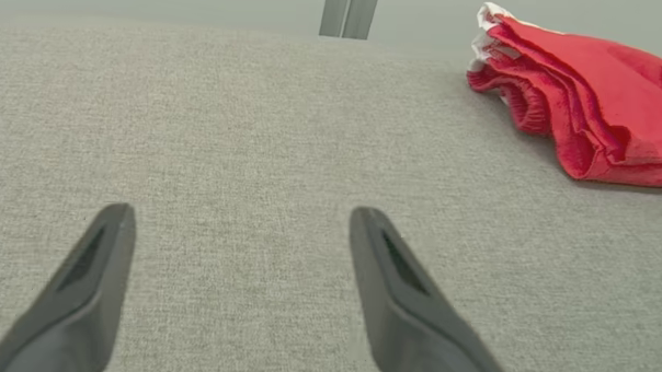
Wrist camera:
Which is the more distant of the surface at [534, 307] and the surface at [89, 66]? Answer: the surface at [89, 66]
Is the gap between the camera and the surface at [497, 48] smaller than 80 cm? Answer yes or no. Answer: yes
Range to the surface at [525, 80]? A rough figure will do. Answer: 37 cm
I'd like the distance from the camera to the surface at [451, 36]. A rough figure will do. Answer: 86 cm
